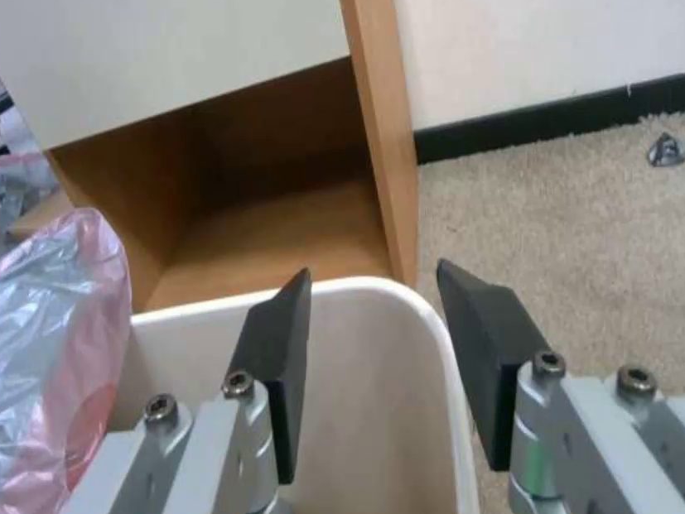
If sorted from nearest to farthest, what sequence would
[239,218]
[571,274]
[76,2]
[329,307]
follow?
[329,307], [76,2], [571,274], [239,218]

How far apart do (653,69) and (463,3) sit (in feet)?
1.080

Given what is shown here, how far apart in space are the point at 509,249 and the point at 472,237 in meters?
0.059

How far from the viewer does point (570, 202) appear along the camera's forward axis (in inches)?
24.47

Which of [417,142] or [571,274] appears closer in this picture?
[571,274]

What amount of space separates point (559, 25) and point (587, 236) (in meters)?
0.266

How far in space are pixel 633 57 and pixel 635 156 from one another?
0.122m

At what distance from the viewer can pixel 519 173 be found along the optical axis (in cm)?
70.4

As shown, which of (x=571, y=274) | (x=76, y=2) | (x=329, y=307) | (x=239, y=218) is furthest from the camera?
(x=239, y=218)

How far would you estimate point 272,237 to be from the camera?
25.07 inches

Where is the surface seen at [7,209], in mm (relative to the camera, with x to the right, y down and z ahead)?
(-876, -92, 1049)

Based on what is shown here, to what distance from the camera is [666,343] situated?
17.38 inches

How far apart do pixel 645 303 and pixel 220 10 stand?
534 mm

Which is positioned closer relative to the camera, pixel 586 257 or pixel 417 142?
pixel 586 257

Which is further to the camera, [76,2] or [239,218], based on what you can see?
[239,218]

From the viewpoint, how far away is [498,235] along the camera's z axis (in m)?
0.619

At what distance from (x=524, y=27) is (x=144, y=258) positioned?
658 millimetres

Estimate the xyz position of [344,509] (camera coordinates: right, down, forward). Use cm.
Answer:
(0.1, 13.2, 28.0)

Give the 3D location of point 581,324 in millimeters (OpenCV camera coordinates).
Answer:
(290, 62, 484)

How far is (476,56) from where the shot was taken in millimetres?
679

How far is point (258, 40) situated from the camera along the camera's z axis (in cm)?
37.9

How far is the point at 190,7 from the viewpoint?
1.212 ft

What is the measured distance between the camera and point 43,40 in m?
0.401
